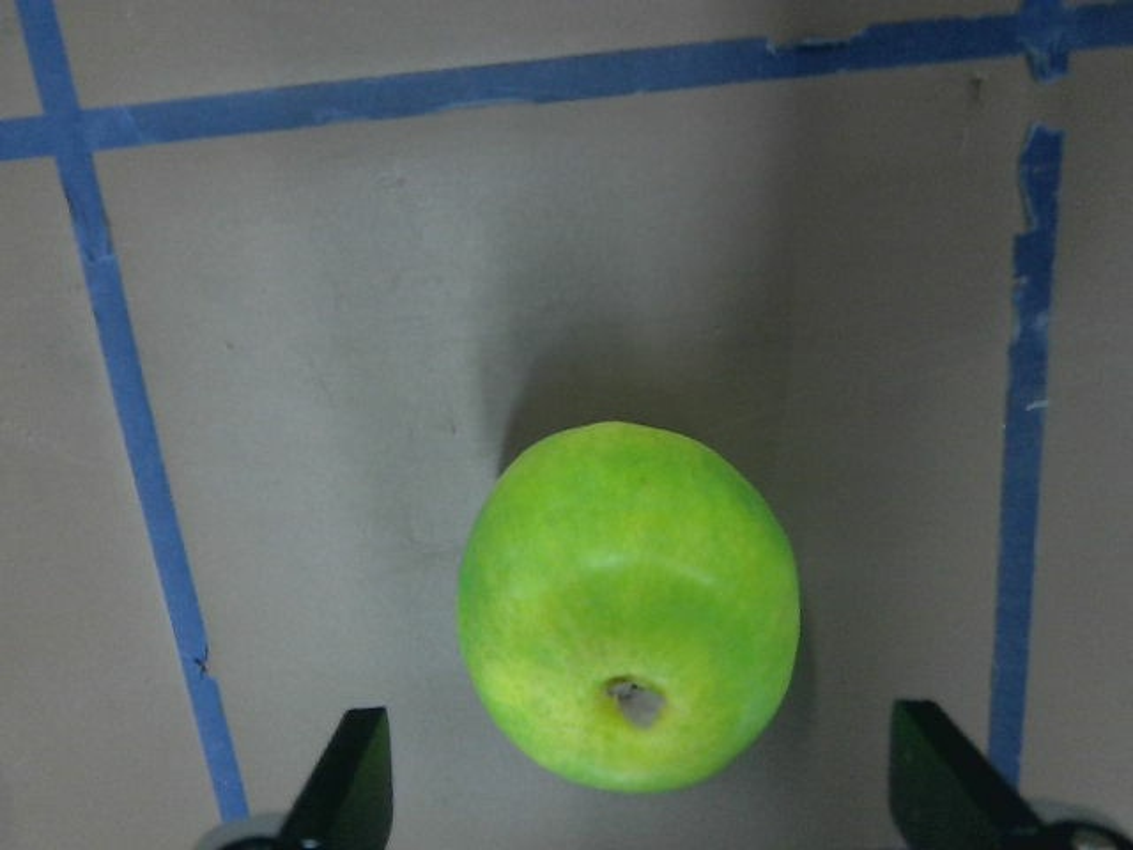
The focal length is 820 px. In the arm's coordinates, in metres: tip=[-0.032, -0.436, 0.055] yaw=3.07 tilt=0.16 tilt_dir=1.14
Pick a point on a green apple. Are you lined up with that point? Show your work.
Green apple: at (627, 615)
Spot straight below the gripper: (634, 701)
Offset right in the picture ~ -0.001 m
Offset up in the picture ~ 0.020 m
Picture right, in the arm's axes = (cos(yaw), sin(yaw)) = (cos(3.07), sin(3.07)) = (-0.997, 0.072)
Picture up, in the arm's axes = (-sin(yaw), cos(yaw)) = (-0.072, -0.997)
Move = offset right * picture right + offset up * picture up = -0.001 * (-0.997, 0.072) + 0.020 * (-0.072, -0.997) = (0.000, -0.020) m
Target = tip + move = (-0.032, -0.436) + (0.000, -0.020) = (-0.032, -0.456) m
Distance to move = sqrt(0.000**2 + (-0.020)**2) = 0.02000 m
Lined up (within 0.02 m)? 0.02000 >= 0.02, so no
